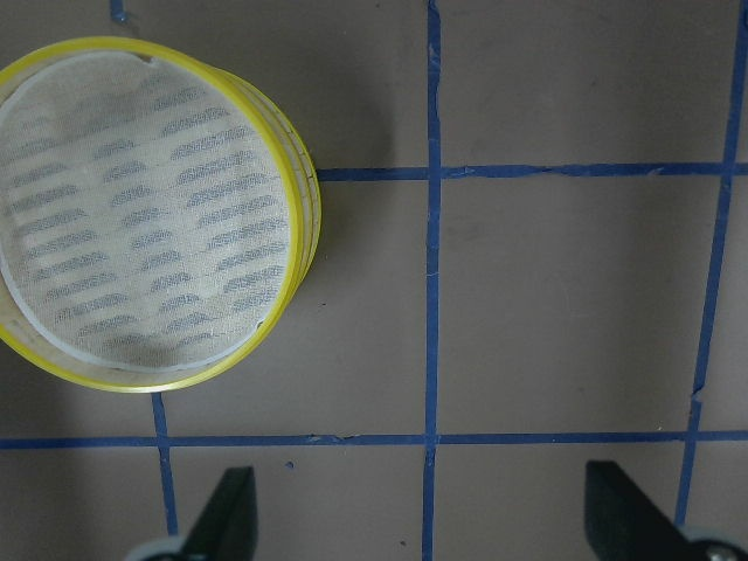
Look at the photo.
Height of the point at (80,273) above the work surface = 8.6 centimetres
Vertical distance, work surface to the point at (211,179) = 7.8 centimetres
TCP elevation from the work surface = 30.5 centimetres
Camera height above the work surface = 44.6 centimetres
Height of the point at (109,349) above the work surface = 9.1 centimetres
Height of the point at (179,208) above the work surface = 7.6 centimetres
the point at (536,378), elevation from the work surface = 0.0 centimetres
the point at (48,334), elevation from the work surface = 9.9 centimetres
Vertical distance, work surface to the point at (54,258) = 9.0 centimetres
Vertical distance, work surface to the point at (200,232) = 7.5 centimetres
